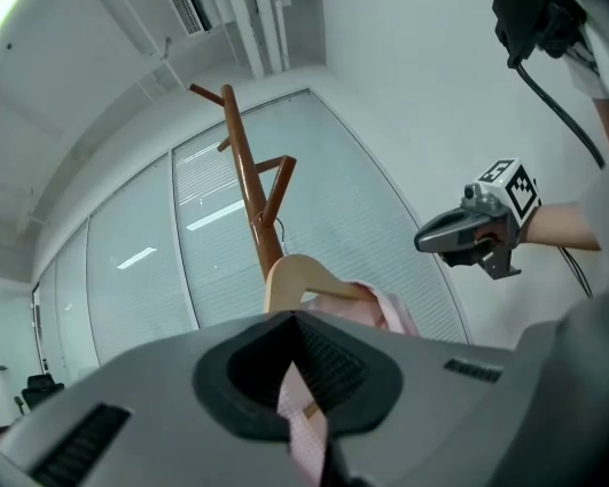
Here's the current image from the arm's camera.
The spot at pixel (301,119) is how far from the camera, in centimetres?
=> Estimated at 84.2 centimetres.
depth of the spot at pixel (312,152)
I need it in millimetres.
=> It's about 795 millimetres away.
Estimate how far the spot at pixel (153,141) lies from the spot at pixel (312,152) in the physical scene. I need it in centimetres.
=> Straight line: 121.3 centimetres.
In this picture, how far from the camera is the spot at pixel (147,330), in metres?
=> Somewhere near 0.652 metres.
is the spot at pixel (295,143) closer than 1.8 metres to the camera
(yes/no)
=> Yes.
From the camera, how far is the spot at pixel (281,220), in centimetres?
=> Close to 73.6 centimetres.
